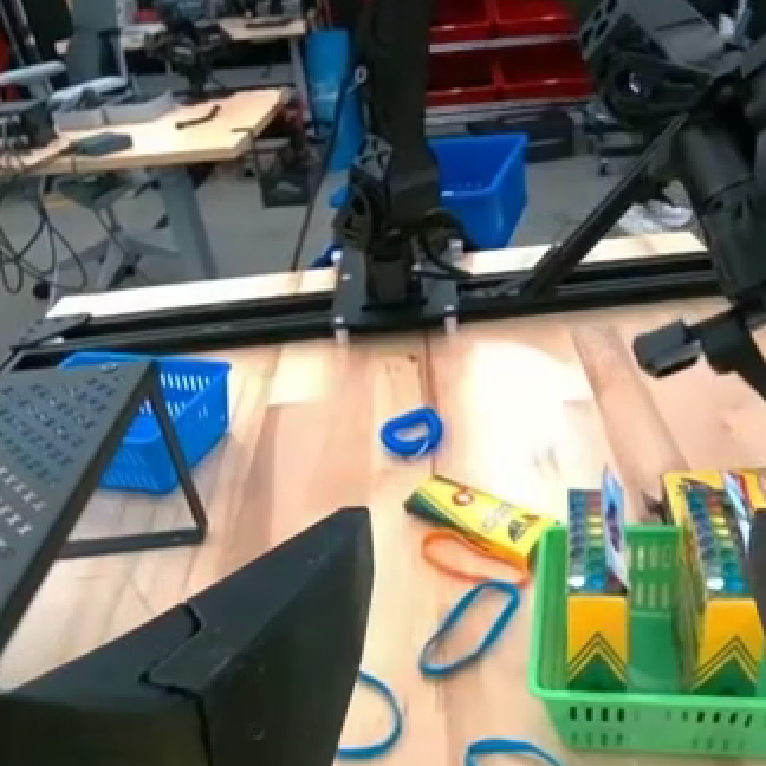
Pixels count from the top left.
**Question:** As the gripper's camera sees it, which way, up or down, to aim at the green basket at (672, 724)?
**Answer:** down

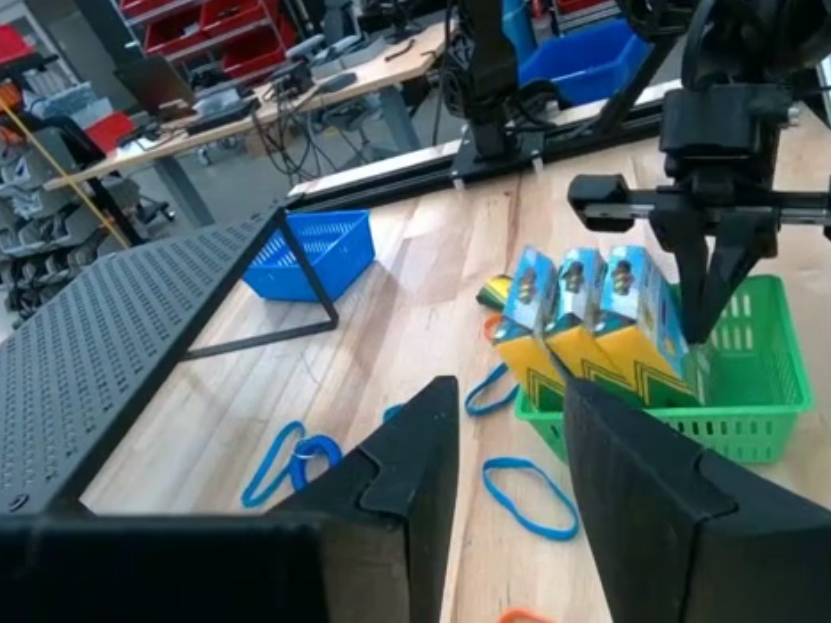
**Question:** As the gripper's camera sees it, which way, up or down, to aim at the green basket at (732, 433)?
**Answer:** down

